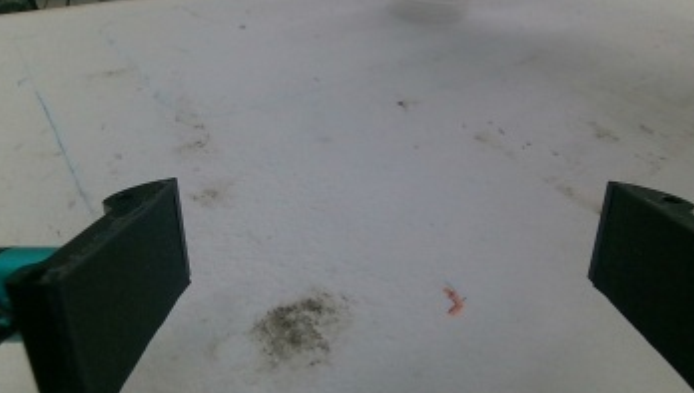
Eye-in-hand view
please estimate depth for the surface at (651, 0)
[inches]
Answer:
Around 18.7 inches.
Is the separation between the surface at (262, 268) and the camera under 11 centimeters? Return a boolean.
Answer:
False
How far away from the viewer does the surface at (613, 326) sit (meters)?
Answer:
Around 0.149 meters.
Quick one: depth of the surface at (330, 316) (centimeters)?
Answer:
Around 14.4 centimeters.
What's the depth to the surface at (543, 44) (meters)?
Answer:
Around 0.349 meters.
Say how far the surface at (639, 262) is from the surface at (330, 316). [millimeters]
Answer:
Around 91 millimeters.
